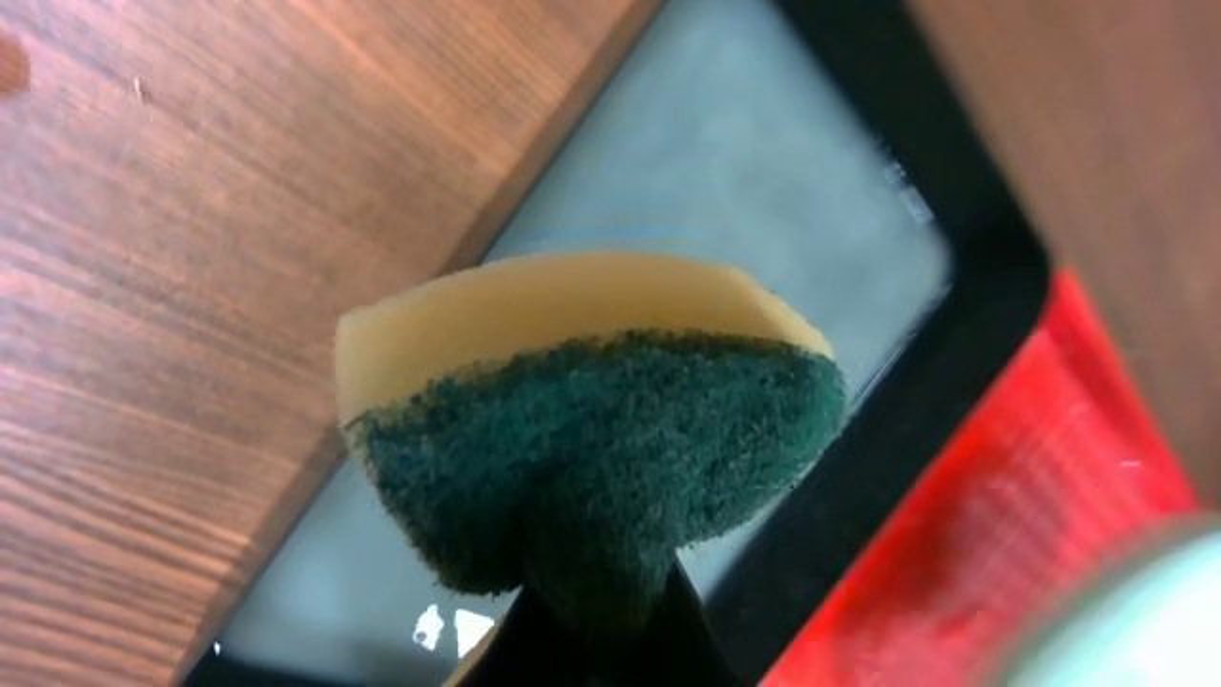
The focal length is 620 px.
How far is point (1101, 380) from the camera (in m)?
0.320
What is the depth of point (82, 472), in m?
0.155
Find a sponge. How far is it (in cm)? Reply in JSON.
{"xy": [569, 449], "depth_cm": 7.1}
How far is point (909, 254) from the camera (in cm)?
24.0
